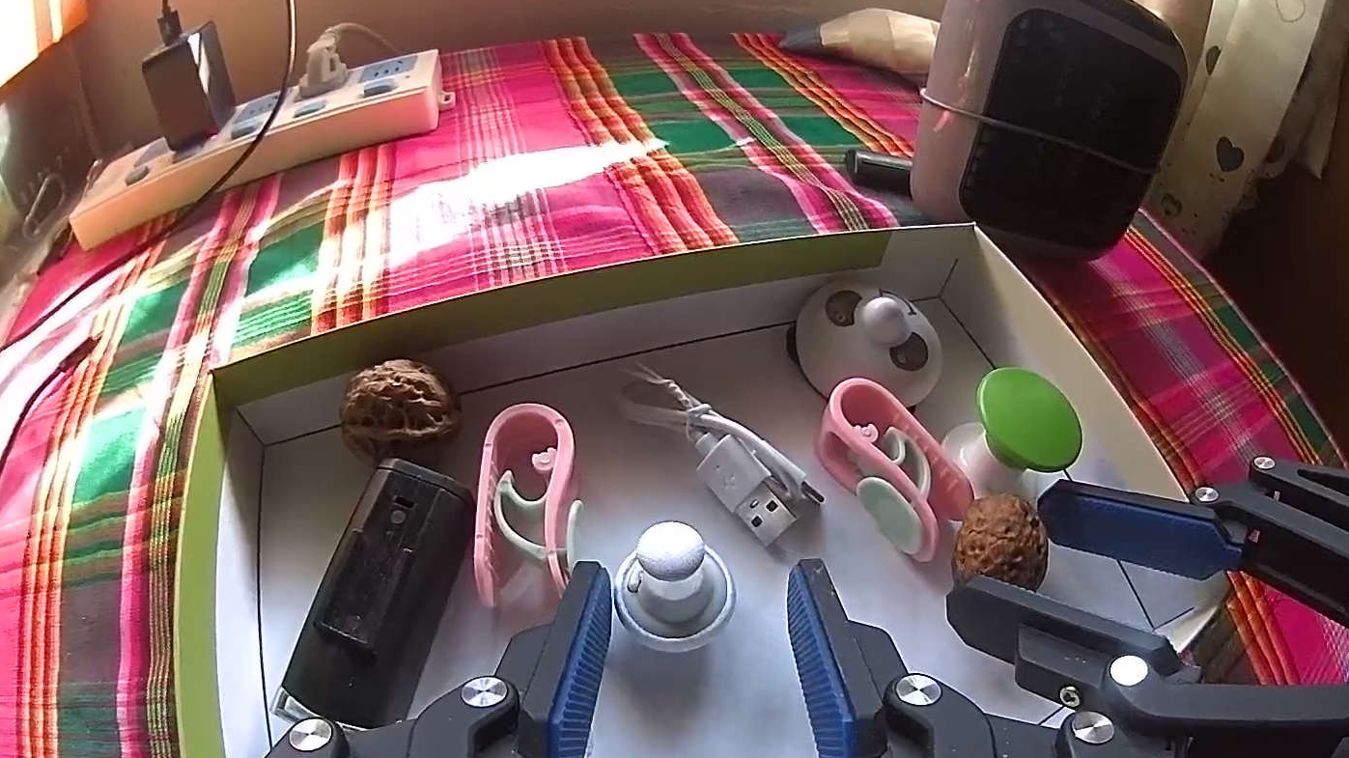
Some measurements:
Q1. If x-coordinates increased from the right edge toward the left edge, would the round panda toy have a higher x-coordinate than the power strip?
A1. no

Q2. If someone who confuses left with right were asked to point at the object on the left here, which would they point at, the white knob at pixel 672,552 or the black lighter-like block at pixel 366,639?
A2. the white knob

Q3. Sorting by position in the frame with the lowest in the image listed first, which of the round panda toy or the black lighter-like block at pixel 366,639 comes first?
A3. the black lighter-like block

Q4. A rangefinder aimed at the white knob accidentally measured the power strip instead. Is the resulting reading for the white knob too low or too high?
A4. too high

Q5. If a caption for this image read 'the black lighter-like block at pixel 366,639 is on the left, the white knob is on the right', would the caption contain an error?
A5. no

Q6. Interpolating halfway from the round panda toy toward the power strip, is the new point to the right or left of where you started?
A6. left

